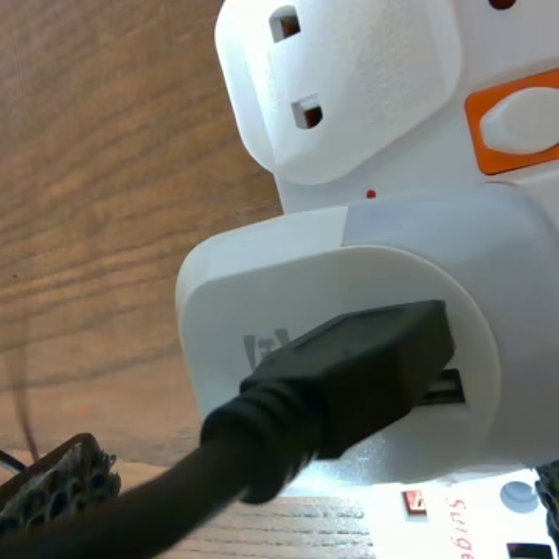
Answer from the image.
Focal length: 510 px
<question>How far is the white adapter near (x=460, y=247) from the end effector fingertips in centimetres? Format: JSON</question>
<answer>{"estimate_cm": 5.1}</answer>
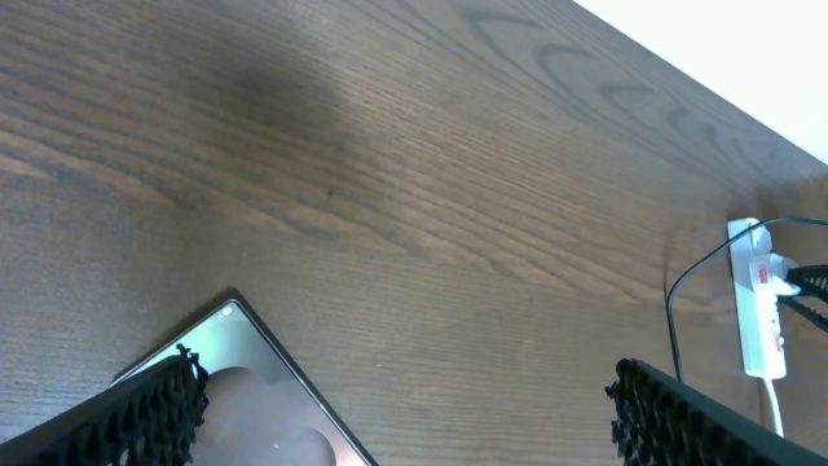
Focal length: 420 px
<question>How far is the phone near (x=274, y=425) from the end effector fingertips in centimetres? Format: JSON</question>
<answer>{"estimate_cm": 19.4}</answer>
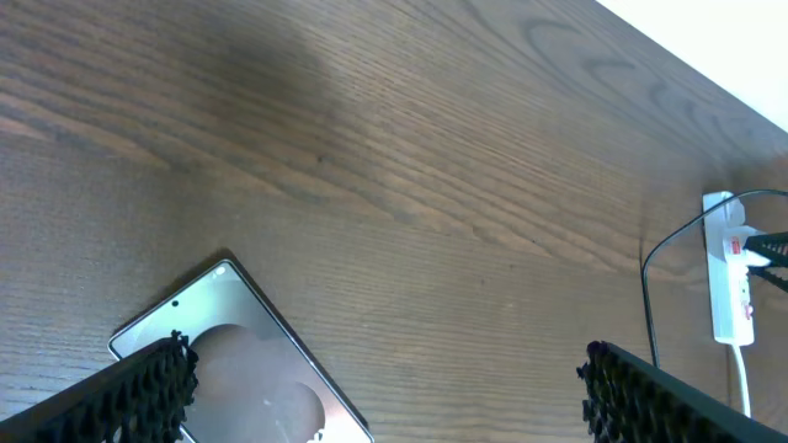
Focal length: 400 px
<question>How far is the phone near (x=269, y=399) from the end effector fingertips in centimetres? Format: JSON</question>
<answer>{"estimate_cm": 18.9}</answer>
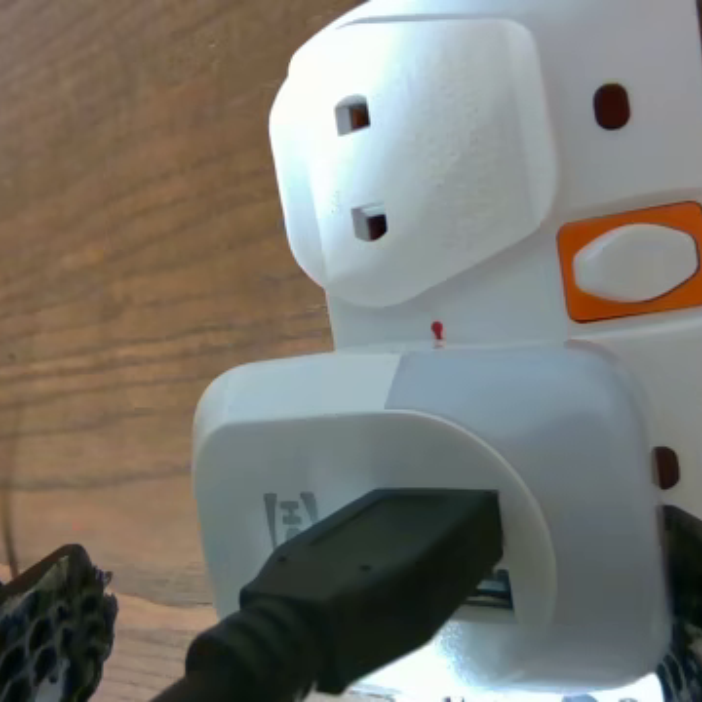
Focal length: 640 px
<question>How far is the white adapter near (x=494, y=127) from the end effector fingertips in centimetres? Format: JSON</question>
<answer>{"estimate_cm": 7.2}</answer>
